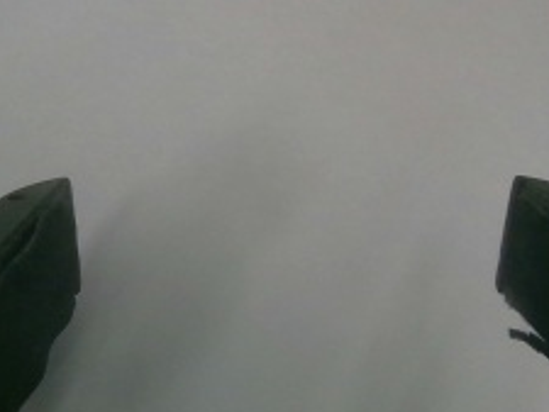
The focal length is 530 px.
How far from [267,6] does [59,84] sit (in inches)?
2.77

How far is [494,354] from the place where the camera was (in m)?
0.16

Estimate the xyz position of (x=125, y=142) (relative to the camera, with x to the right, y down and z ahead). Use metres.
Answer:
(-0.039, -0.017, 0.137)

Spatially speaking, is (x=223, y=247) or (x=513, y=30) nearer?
(x=223, y=247)

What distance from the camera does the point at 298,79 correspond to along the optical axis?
163mm

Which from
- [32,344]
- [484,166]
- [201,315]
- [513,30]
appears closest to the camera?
[32,344]

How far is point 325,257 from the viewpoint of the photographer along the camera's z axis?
0.15m

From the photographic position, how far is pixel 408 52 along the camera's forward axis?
183 mm

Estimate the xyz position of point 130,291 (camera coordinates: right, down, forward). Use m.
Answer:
(-0.035, 0.021, 0.128)

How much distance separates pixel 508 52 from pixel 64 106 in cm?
16.2

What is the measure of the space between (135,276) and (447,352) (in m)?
0.09

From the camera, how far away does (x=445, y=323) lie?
0.526 ft

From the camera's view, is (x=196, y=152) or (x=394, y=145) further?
(x=394, y=145)

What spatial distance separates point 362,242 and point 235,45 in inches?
2.75

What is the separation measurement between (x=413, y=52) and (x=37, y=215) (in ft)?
0.47

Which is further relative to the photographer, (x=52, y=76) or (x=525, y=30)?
(x=525, y=30)

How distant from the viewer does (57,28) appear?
0.14 m

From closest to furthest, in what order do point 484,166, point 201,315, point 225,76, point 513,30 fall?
point 201,315, point 225,76, point 484,166, point 513,30

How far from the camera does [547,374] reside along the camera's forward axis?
170mm

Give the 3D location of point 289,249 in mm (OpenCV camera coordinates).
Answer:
(4, 12, 147)

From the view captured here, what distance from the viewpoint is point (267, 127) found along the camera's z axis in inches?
6.07

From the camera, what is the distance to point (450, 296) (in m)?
0.16

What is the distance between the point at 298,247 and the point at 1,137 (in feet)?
0.27
